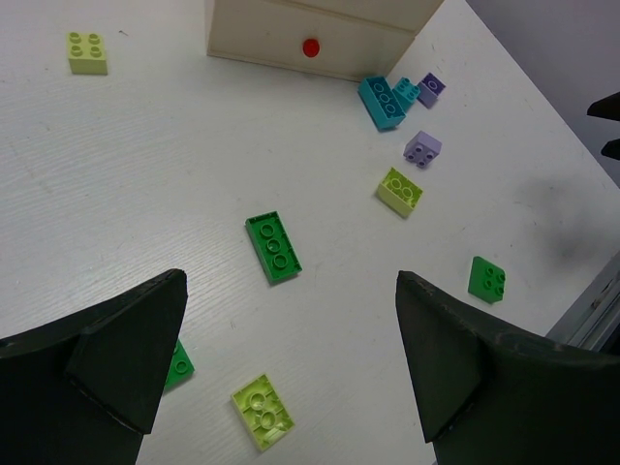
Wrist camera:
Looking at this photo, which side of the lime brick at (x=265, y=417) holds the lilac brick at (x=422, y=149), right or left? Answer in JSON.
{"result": "right"}
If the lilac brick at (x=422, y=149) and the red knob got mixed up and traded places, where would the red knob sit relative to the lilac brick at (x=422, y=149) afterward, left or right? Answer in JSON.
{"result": "right"}
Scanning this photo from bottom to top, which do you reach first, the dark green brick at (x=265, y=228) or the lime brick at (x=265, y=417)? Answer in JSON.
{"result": "the lime brick"}
